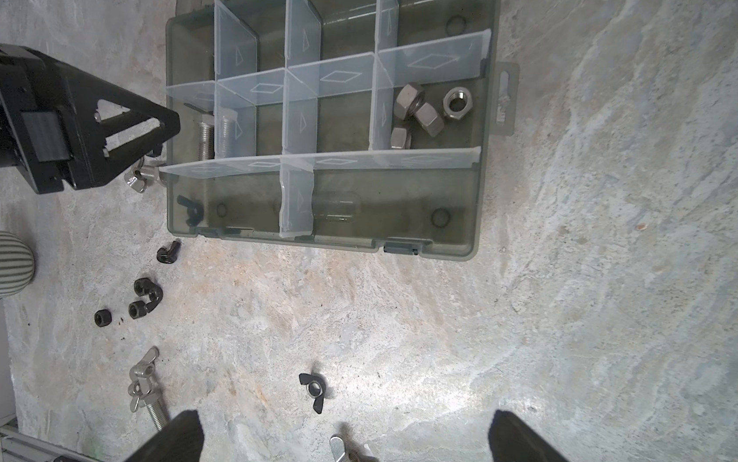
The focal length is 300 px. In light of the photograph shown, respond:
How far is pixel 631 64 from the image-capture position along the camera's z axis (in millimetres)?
225

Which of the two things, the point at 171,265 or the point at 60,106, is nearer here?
the point at 60,106

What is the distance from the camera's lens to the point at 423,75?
24.7 cm

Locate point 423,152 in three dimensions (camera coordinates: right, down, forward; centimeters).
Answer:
(3.5, -4.8, 20.8)

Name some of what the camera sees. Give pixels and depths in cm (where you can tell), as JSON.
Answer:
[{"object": "black wing nut", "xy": [191, 208], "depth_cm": 31.8}, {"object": "smoky grey organizer box", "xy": [474, 205]}]

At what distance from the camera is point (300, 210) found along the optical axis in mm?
265

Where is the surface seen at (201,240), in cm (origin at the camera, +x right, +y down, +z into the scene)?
(-20.3, 1.2, 34.2)

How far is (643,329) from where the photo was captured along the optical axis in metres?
0.218

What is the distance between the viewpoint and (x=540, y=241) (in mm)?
238

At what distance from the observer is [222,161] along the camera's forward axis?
25.8 cm

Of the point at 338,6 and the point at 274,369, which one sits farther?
the point at 274,369

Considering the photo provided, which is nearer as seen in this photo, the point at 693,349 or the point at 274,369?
the point at 693,349

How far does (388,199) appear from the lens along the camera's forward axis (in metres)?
0.272

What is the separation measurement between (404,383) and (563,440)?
4.95 inches

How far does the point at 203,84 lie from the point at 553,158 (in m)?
0.299

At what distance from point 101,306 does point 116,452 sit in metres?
0.215

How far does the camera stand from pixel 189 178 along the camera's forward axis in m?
0.315

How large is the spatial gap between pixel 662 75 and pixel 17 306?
0.904m
